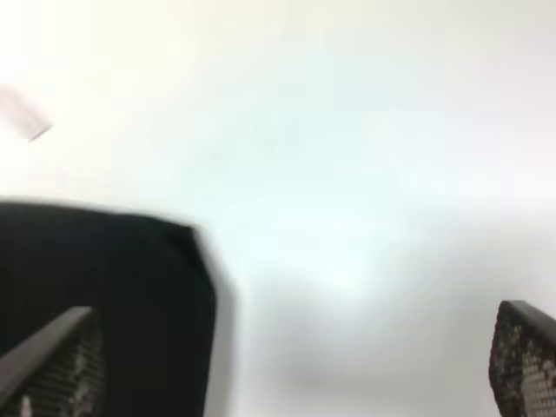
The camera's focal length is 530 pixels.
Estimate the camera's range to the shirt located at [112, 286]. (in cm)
24 centimetres
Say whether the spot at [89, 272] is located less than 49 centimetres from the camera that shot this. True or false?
True
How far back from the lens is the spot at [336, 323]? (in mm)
279 millimetres
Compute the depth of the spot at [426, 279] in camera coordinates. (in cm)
29 centimetres
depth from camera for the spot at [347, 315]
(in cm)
28 centimetres
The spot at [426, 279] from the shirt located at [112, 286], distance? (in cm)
17 centimetres
